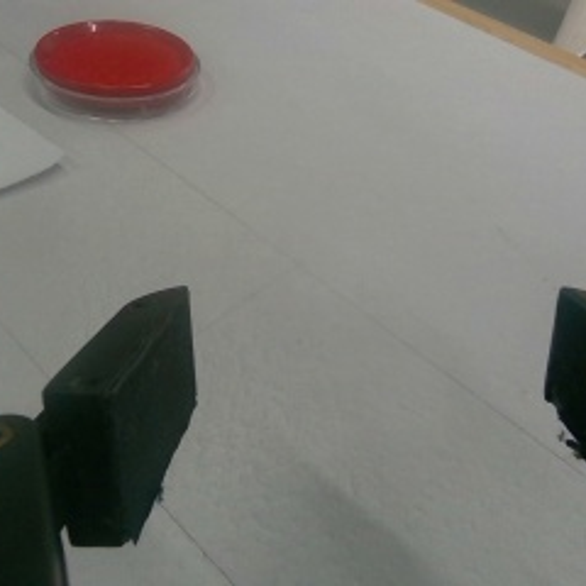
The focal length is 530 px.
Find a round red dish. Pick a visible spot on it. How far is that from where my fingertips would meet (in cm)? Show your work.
Where the fingertips would meet: at (366, 323), depth ≈ 11.2 cm
Round red dish: at (103, 57), depth ≈ 26.2 cm
Ahead = object depth − fingertip depth = 26.2 − 11.2 = 15.0 cm
Right of the fingertips ≈ -11.8 cm
Down from the fingertips ≈ -12.3 cm
Total distance = √(ahead² + right² + down²) = √(15.0² + (-11.8)² + (-12.3)²) = 22.7 cm
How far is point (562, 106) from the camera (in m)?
0.333
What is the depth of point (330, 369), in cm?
17.2
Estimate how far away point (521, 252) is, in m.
0.228
